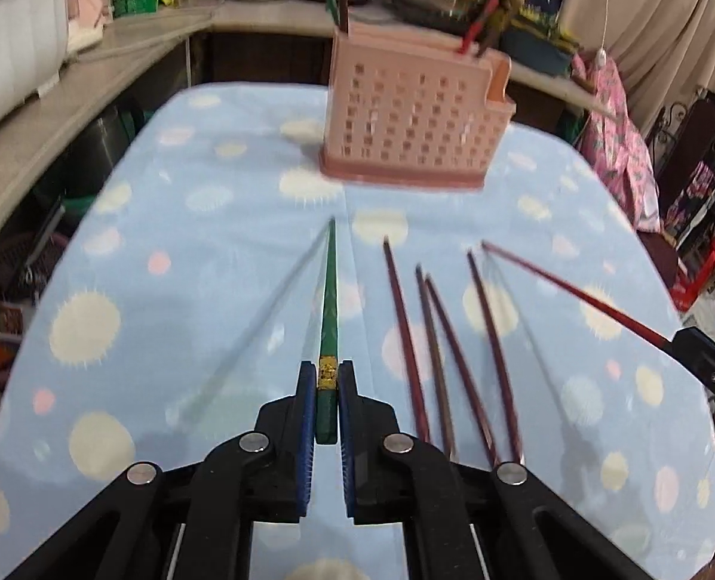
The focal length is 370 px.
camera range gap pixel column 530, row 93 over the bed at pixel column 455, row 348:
can't see any bed
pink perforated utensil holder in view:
true
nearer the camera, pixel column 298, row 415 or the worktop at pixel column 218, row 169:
pixel column 298, row 415
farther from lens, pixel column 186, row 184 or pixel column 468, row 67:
pixel column 186, row 184
